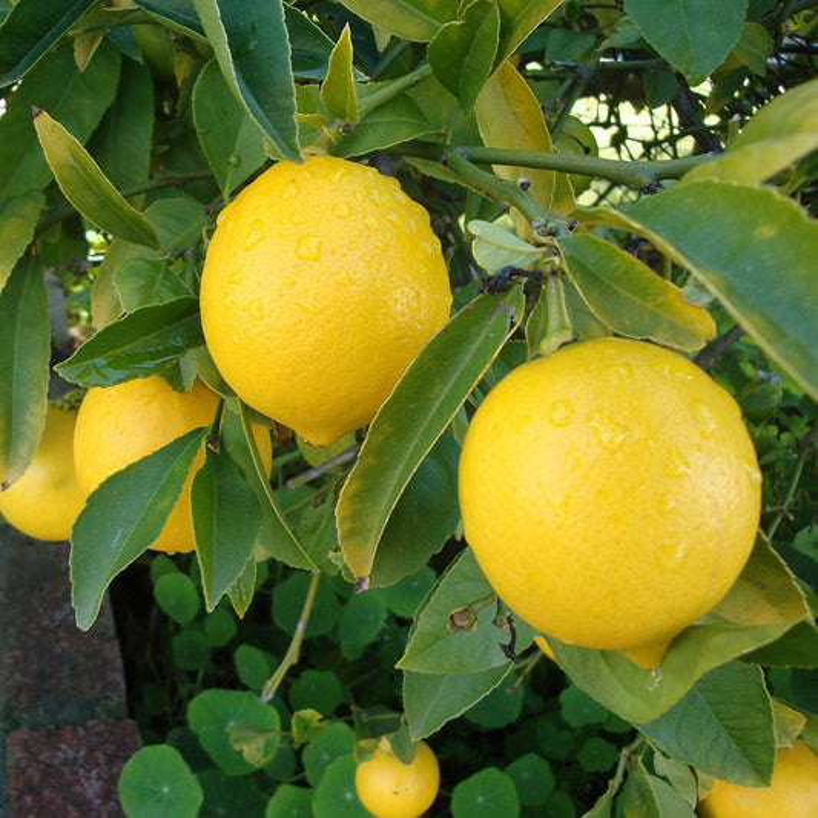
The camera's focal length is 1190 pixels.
I'm wondering whether the ripe lemon at (610, 493) is less wide than 200 mm.
Yes
Tell me how far into the scene the green leaf at (419, 421) sits, measured from the camera.
273 mm
For this image, determine the depth of the ripe lemon at (610, 493).
254 mm
